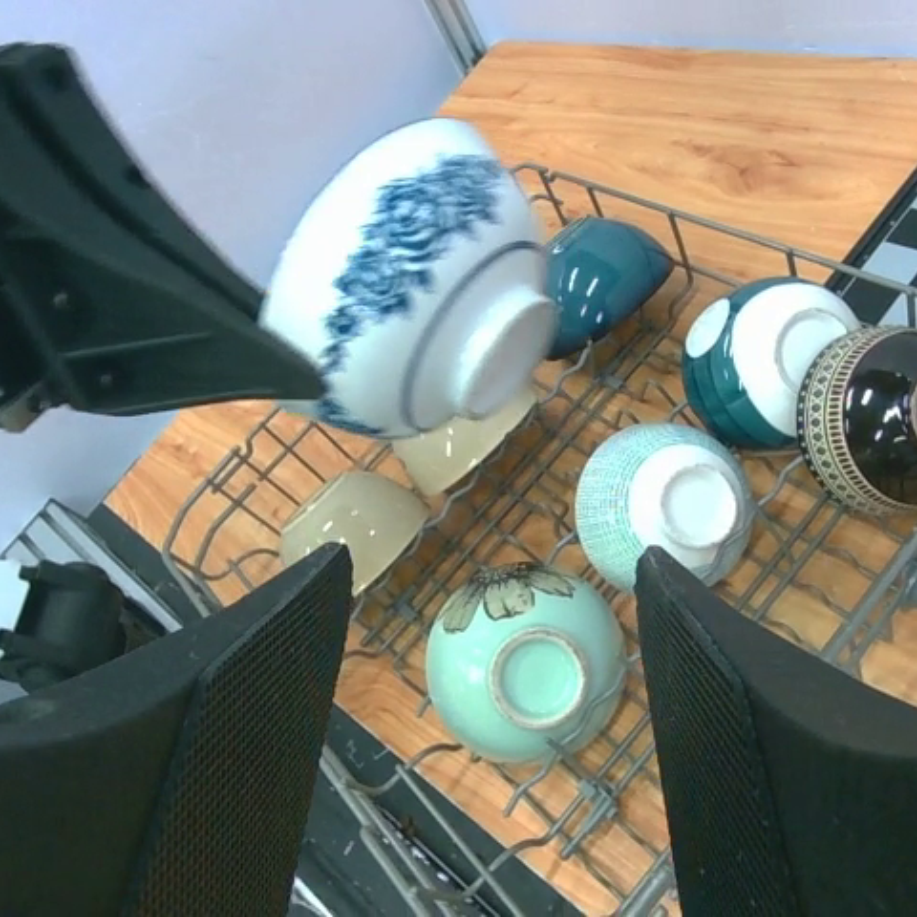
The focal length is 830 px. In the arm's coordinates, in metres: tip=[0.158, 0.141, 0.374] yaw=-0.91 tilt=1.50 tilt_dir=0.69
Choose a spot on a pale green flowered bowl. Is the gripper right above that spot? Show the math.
Pale green flowered bowl: at (528, 648)
Going straight down, the gripper lands at: (779, 875)
Gap right in the image ≈ -0.100 m
Gap up in the image ≈ 0.102 m
Image right, in the arm's axes = (cos(yaw), sin(yaw)) = (cos(-0.91), sin(-0.91)) = (0.614, -0.790)
Image up, in the arm's axes = (-sin(yaw), cos(yaw)) = (0.790, 0.614)
Move = gap right × image right + gap up × image up = -0.100 × (0.614, -0.790) + 0.102 × (0.790, 0.614) = (0.019, 0.142) m
Goal = tip + move = (0.158, 0.141) + (0.019, 0.142) = (0.177, 0.283) m
Distance to move = √(0.019² + 0.142²) = 0.143 m
Lined up (within 0.02 m)? 0.143 ≥ 0.02, so no
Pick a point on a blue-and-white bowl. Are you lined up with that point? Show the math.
Blue-and-white bowl: at (409, 300)
Going straight down, the gripper lands at: (779, 875)
Gap right in the image ≈ -0.041 m
Gap up in the image ≈ 0.108 m
Image right, in the arm's axes = (cos(yaw), sin(yaw)) = (cos(-0.91), sin(-0.91)) = (0.614, -0.790)
Image up, in the arm's axes = (-sin(yaw), cos(yaw)) = (0.790, 0.614)
Move = gap right × image right + gap up × image up = -0.041 × (0.614, -0.790) + 0.108 × (0.790, 0.614) = (0.060, 0.099) m
Goal = tip + move = (0.158, 0.141) + (0.060, 0.099) = (0.218, 0.240) m
Distance to move = √(0.060² + 0.099²) = 0.116 m
Lined up (within 0.02 m)? 0.116 ≥ 0.02, so no
